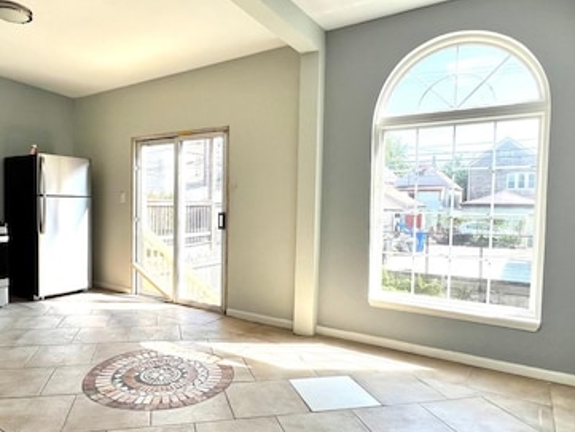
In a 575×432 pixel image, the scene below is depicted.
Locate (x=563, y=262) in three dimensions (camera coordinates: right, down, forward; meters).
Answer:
(1.84, 0.32, 2.89)

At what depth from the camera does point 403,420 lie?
2266 mm

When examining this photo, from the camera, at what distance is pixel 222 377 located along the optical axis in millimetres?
2640

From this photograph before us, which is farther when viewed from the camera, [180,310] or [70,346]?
[180,310]

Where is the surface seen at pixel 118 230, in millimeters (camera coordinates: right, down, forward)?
(-2305, 200, 5003)

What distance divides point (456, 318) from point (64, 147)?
5230 mm

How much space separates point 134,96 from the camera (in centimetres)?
484

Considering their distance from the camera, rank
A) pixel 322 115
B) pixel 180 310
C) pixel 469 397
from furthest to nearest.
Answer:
pixel 180 310 > pixel 322 115 > pixel 469 397

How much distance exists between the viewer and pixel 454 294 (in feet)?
10.8

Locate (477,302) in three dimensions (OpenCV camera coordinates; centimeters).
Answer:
(145, 68, 323)

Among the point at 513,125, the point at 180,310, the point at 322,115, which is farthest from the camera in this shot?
the point at 180,310

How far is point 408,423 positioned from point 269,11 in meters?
2.77

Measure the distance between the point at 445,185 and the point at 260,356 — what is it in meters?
2.01

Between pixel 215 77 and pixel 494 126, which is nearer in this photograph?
pixel 494 126

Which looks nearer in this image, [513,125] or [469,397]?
[469,397]

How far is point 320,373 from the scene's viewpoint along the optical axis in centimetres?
282

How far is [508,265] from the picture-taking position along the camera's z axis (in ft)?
10.2

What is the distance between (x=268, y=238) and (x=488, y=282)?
1927 millimetres

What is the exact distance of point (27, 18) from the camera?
2977mm

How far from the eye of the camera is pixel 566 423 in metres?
2.36

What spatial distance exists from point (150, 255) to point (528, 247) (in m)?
3.96

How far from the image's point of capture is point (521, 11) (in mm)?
2977

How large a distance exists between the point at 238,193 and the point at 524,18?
2709mm
